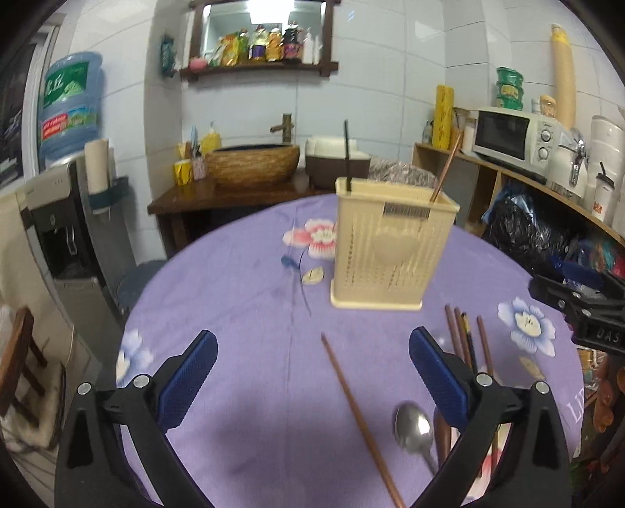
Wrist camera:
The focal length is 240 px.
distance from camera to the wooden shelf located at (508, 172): 24.4 inches.
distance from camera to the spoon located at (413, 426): 6.7 inches.
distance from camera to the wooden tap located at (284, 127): 38.4 inches.
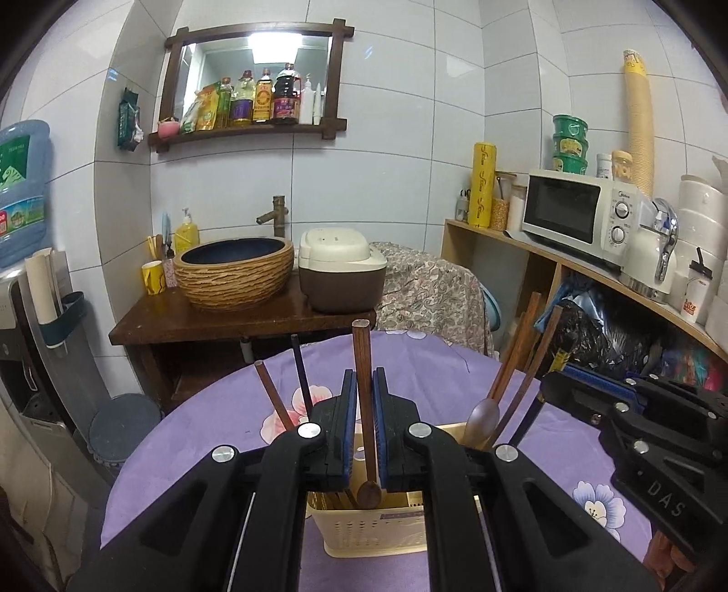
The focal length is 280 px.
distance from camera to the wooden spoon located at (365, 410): 4.7 inches.
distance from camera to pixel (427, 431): 3.0 inches.
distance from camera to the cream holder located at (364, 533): 6.4 inches.
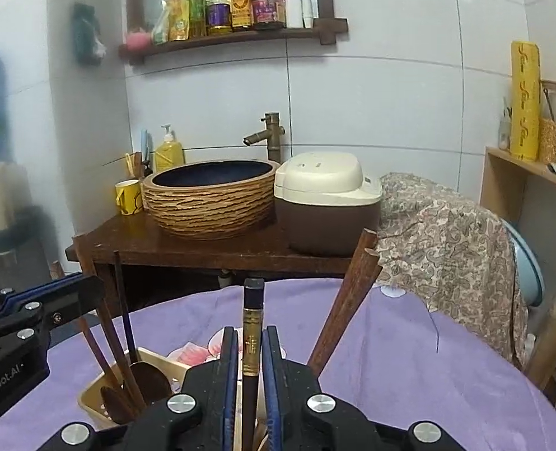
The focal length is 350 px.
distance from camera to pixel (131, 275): 38.4 inches.
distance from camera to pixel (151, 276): 43.3 inches.
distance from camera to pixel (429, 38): 36.9 inches.
